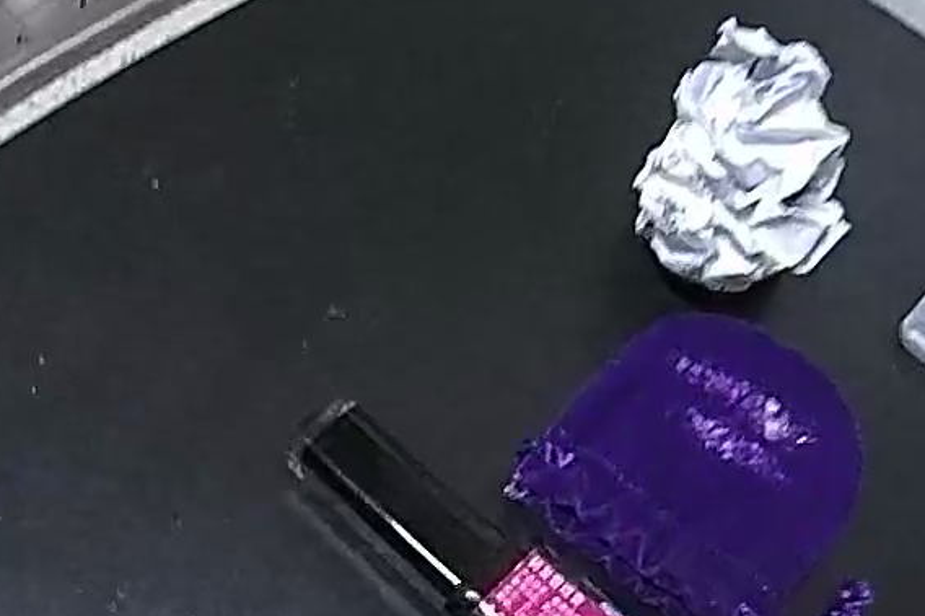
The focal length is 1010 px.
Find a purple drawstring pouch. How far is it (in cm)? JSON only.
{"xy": [701, 475], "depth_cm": 21.3}
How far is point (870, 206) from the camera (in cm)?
28.4
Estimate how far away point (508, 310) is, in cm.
23.4
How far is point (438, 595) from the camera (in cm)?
18.4
